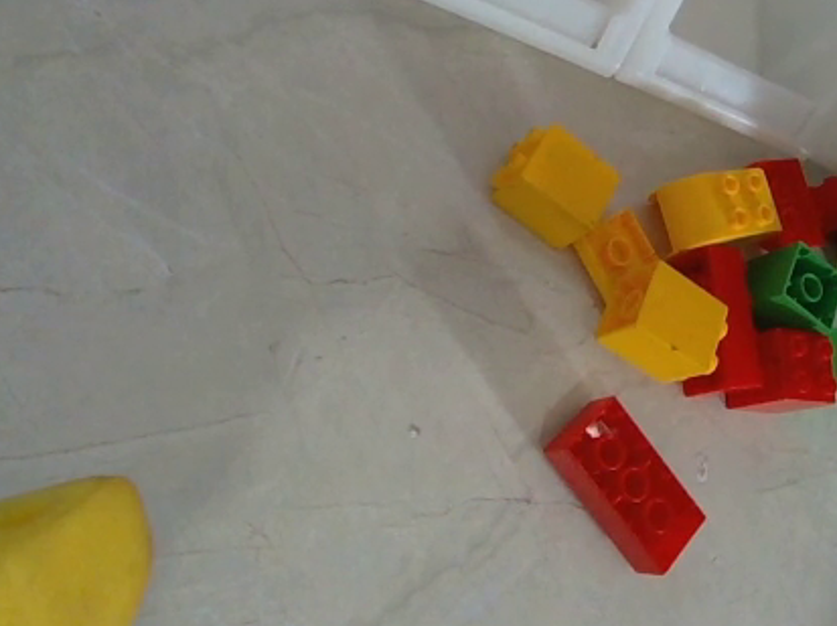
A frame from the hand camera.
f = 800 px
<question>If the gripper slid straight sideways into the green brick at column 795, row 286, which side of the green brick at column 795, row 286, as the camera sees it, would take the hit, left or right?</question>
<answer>Left</answer>
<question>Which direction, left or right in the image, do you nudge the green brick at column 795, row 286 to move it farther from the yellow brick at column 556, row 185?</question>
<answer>Right</answer>
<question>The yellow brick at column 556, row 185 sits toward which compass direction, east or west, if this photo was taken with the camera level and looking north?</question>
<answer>East</answer>
